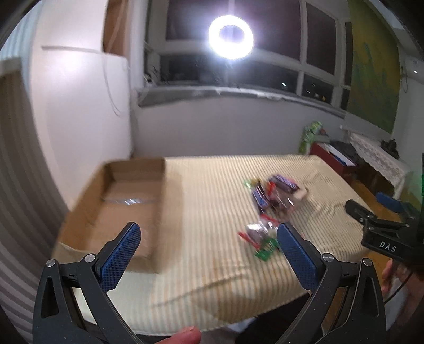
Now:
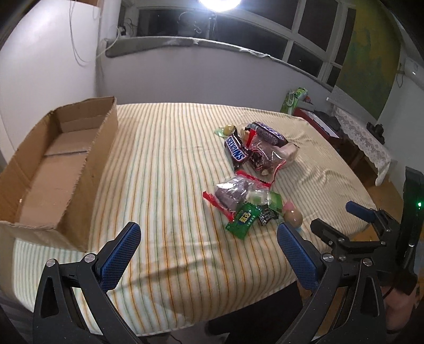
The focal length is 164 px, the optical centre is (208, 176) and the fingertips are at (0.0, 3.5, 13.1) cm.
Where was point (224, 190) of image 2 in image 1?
[252, 230]
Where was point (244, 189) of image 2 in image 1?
[266, 228]
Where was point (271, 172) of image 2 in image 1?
[286, 214]
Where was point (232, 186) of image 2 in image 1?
[258, 226]
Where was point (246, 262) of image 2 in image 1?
[268, 276]
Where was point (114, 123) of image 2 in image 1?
[166, 180]
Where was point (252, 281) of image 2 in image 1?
[273, 288]
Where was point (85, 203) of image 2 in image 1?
[158, 242]
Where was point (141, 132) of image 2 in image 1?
[186, 186]
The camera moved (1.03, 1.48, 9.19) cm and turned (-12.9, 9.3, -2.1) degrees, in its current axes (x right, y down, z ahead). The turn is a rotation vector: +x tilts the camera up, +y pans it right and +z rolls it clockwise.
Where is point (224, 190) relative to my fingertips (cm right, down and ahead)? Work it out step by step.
In image 1: (252, 230)
Lens distortion: small
With the camera's turn undone = (252, 230) rotated by (12.9, -9.3, 2.1) degrees = (222, 191)
Disparity in x = 222 - 224 = -2 px, too small to triangulate
Depth ~ 17.5 cm
Right of the camera = (x - centre x) * depth / focal length = (224 - 208) * 17.5 / 164 = 1.7 cm
Down from the camera = (y - centre y) * depth / focal length = (190 - 176) * 17.5 / 164 = 1.5 cm
From the fingertips = (right, down, depth) - fingertips = (1.7, 1.5, 17.5) - (0.0, 3.5, 13.1) = (1.7, -2.0, 4.4) cm
Between the fingers? no
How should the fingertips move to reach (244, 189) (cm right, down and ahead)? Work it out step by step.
In image 1: (266, 228)
Lens distortion: too large to triangulate
Depth ~ 18.2 cm
Right of the camera = (x - centre x) * depth / focal length = (244 - 208) * 18.2 / 164 = 4.0 cm
Down from the camera = (y - centre y) * depth / focal length = (189 - 176) * 18.2 / 164 = 1.4 cm
From the fingertips = (right, down, depth) - fingertips = (4.0, 1.4, 18.2) - (0.0, 3.5, 13.1) = (4.0, -2.1, 5.1) cm
Between the fingers? no
